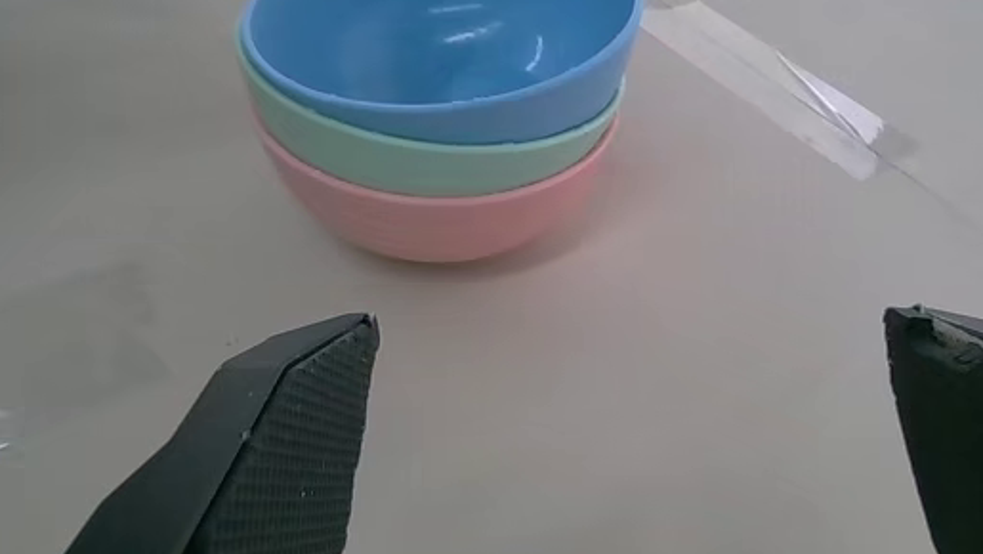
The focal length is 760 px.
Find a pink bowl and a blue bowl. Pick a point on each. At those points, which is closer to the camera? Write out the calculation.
Pink bowl: at (441, 230), depth ~ 24.1 cm
Blue bowl: at (453, 29), depth ~ 31.4 cm
Comparison: 24.1 < 31.4
Closer to the camera: pink bowl
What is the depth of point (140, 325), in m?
0.249
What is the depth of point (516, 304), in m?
0.273
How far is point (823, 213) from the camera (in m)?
0.332
